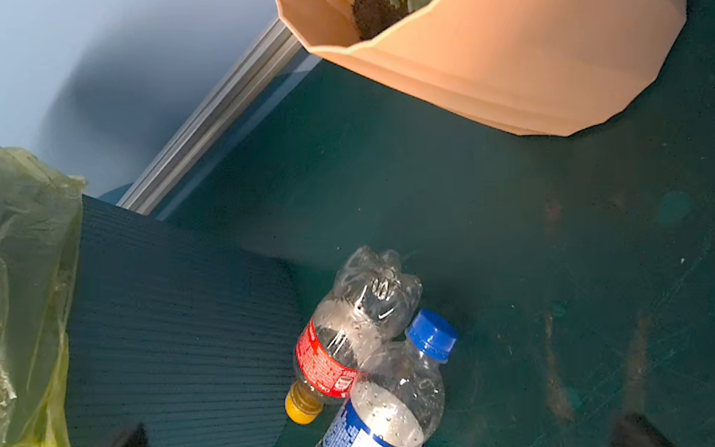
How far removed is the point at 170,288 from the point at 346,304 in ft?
0.467

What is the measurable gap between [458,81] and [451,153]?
167 millimetres

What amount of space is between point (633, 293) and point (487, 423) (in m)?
0.120

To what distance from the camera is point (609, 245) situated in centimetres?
29.3

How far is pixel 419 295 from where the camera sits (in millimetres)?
369

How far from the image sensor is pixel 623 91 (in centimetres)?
27.7

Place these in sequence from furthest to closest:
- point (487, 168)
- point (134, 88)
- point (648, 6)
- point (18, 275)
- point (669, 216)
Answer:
point (134, 88)
point (487, 168)
point (18, 275)
point (669, 216)
point (648, 6)

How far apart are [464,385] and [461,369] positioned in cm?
1.0

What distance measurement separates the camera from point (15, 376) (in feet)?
0.956

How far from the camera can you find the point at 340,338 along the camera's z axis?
1.189ft

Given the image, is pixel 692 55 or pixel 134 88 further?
pixel 134 88

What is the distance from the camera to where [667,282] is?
0.880 ft

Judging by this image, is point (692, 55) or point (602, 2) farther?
point (692, 55)

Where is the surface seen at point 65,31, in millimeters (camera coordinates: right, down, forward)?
(-295, -184, 482)

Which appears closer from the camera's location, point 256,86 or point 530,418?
point 530,418

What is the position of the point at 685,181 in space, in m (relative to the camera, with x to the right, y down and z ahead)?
(0.182, -0.023, 0.269)

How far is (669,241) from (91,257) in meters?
0.368

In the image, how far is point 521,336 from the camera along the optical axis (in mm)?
323

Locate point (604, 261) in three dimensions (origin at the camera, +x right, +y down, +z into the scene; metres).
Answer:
(0.147, 0.020, 0.294)

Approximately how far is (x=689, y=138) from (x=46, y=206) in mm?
406

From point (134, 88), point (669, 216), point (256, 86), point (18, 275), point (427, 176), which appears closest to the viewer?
point (669, 216)

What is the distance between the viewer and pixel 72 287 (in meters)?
0.328

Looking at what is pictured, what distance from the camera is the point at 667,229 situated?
27.2 centimetres
